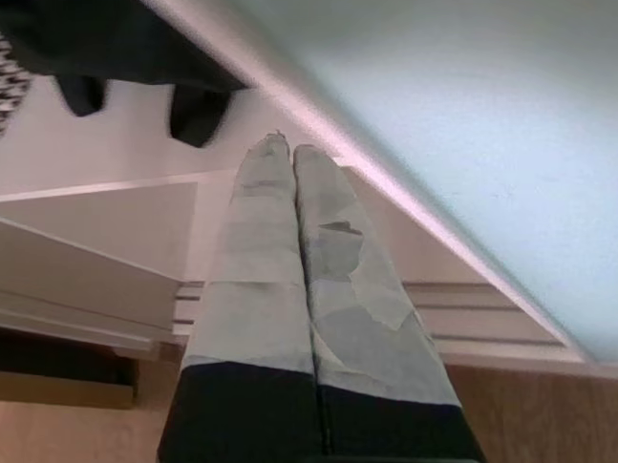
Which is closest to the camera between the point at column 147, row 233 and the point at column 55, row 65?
the point at column 55, row 65

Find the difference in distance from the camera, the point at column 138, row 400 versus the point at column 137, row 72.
24.4 inches

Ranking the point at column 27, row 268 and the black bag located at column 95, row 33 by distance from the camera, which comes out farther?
the point at column 27, row 268

